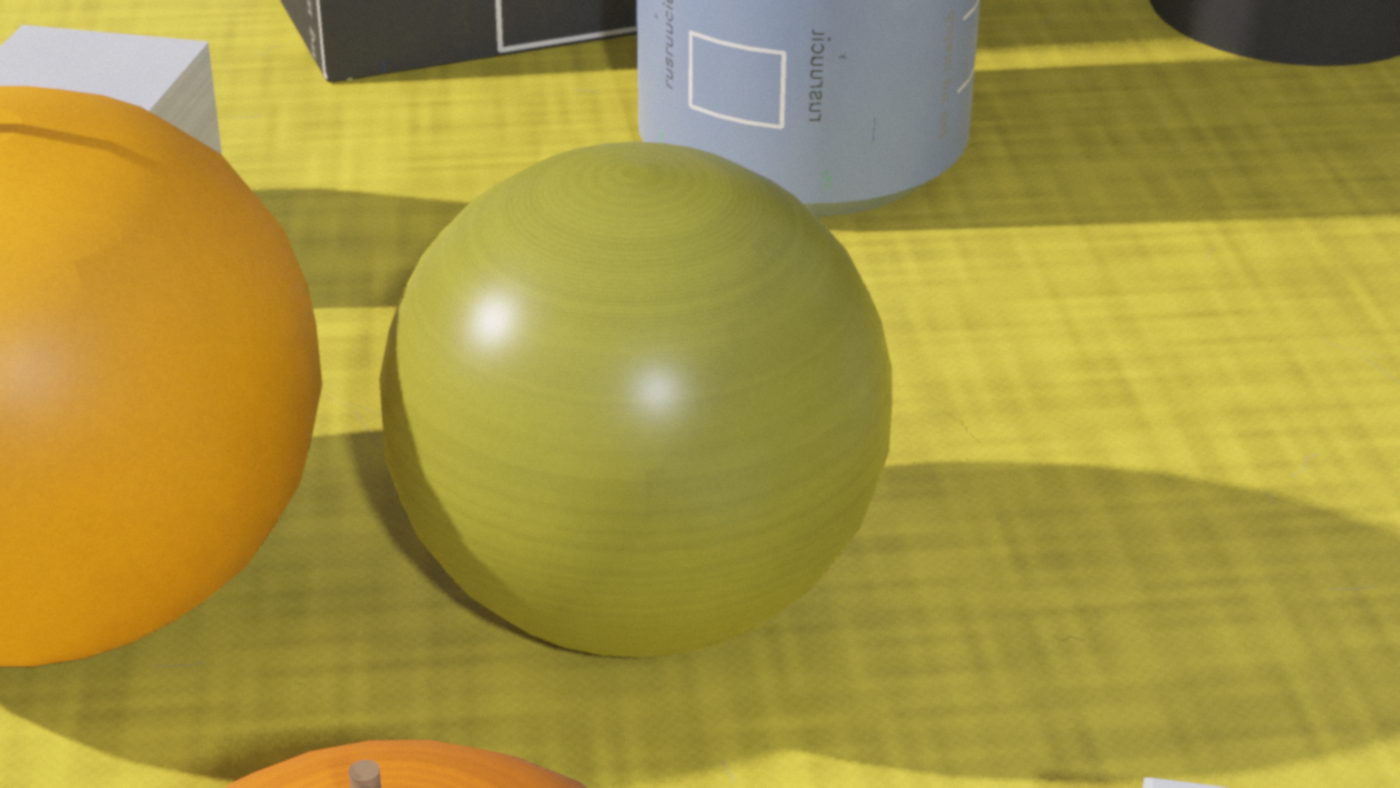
1. What's the distance from my viewpoint to pixel (624, 481) in metres?
0.266
2. depth of pixel (46, 505)
(Unit: metres)
0.265
3. What's the camera's distance to pixel (111, 130) in metres?
0.282
4. At what distance from the camera does the ball seen at (636, 399) appear in metres?
0.264
5. Is pixel (864, 490) less than 0.6 metres away from where the picture was taken?
yes
6. What distance separates pixel (633, 301) from the camera in metres?
0.266
